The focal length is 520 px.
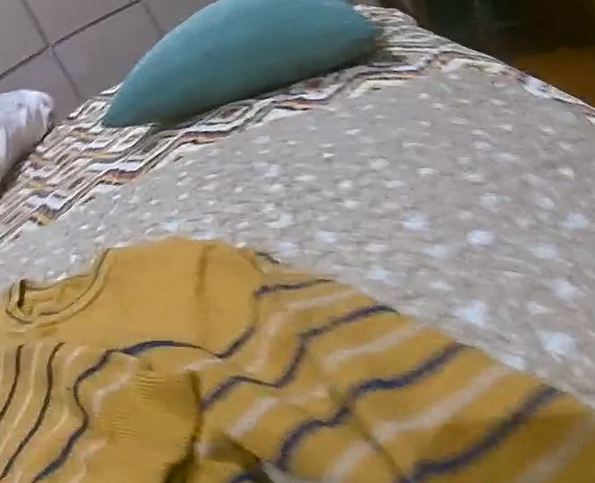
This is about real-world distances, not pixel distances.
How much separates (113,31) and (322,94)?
160.4cm

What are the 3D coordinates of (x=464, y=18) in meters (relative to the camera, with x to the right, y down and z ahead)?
(1.015, -1.399, 2.842)

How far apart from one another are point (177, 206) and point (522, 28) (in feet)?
10.058

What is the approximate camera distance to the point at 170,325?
29.1cm

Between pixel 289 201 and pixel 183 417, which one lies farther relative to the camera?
pixel 289 201

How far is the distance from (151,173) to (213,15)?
32.8 cm

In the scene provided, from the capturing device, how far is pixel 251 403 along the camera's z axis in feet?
0.637

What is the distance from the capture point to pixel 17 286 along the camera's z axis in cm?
43.0

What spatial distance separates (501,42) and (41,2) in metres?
2.237

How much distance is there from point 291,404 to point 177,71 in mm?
632

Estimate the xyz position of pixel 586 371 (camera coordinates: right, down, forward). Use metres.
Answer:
(0.124, 0.046, 0.193)

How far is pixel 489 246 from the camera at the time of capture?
282 millimetres

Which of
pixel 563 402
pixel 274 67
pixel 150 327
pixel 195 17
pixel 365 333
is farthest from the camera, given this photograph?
pixel 195 17

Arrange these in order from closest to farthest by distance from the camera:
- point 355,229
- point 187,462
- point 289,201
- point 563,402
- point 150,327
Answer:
point 563,402 < point 187,462 < point 150,327 < point 355,229 < point 289,201

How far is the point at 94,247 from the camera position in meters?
0.475

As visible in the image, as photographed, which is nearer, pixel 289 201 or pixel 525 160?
pixel 525 160

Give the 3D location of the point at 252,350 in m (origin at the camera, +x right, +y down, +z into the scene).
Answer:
(-0.021, 0.052, 0.242)

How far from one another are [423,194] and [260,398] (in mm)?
209

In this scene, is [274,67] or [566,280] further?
[274,67]

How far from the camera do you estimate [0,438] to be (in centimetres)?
24.3

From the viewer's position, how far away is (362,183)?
1.292 feet

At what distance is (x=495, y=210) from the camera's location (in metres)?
0.310

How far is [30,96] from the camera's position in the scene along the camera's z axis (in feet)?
4.224
